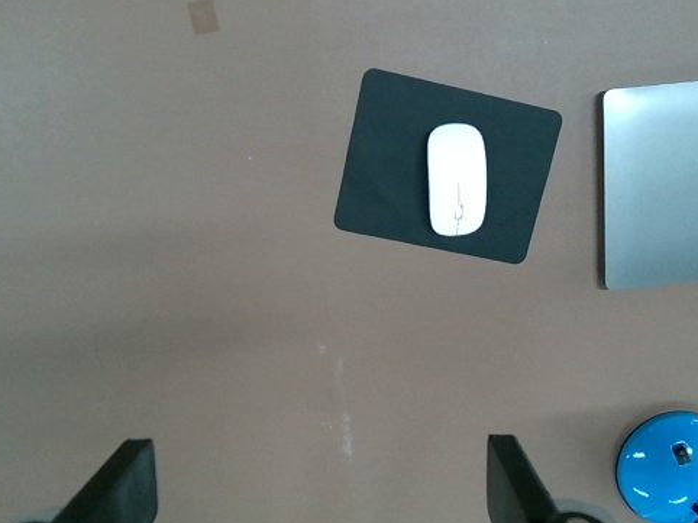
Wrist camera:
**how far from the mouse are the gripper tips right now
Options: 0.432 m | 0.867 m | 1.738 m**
0.432 m

